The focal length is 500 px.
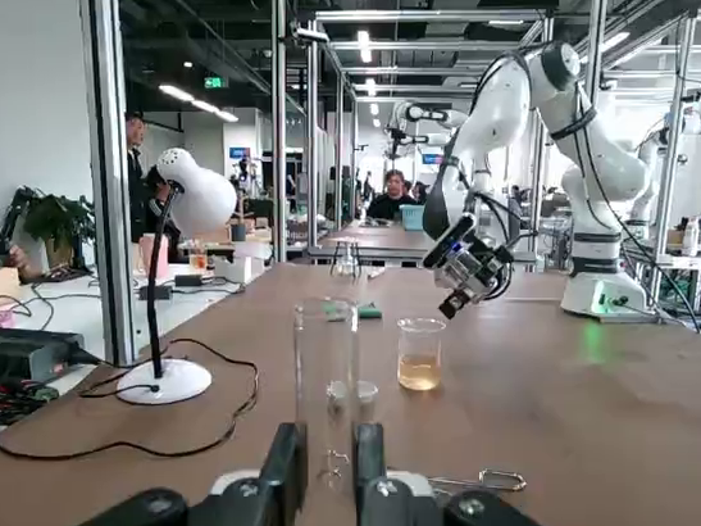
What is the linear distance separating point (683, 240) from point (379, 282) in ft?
6.38

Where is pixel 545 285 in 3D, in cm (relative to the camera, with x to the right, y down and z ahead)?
(64.9, 7.5, 164.2)

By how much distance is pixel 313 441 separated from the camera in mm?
139

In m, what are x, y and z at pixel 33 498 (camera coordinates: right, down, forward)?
(-0.314, 0.233, 0.482)

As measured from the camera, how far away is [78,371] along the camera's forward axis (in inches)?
32.43

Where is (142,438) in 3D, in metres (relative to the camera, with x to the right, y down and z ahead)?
(-0.257, 0.217, 0.607)

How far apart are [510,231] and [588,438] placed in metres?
0.42

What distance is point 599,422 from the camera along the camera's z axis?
658 mm

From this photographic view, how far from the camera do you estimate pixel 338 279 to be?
1.74m

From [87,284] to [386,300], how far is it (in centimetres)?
96.4

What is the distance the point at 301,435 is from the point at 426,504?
39 mm

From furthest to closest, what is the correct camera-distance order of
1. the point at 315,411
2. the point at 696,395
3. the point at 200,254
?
1. the point at 200,254
2. the point at 696,395
3. the point at 315,411

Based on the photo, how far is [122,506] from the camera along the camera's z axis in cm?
10.2

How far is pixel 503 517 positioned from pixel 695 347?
3.704 feet

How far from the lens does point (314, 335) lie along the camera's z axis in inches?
5.56

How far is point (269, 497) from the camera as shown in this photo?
11.0 cm

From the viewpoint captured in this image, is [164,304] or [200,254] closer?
[164,304]

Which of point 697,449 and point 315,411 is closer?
point 315,411

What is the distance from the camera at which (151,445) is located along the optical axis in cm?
58.9

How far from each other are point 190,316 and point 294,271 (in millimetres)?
686

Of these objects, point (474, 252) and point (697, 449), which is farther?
point (474, 252)

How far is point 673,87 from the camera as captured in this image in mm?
2590

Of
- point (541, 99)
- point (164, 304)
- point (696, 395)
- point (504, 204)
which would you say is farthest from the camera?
point (164, 304)
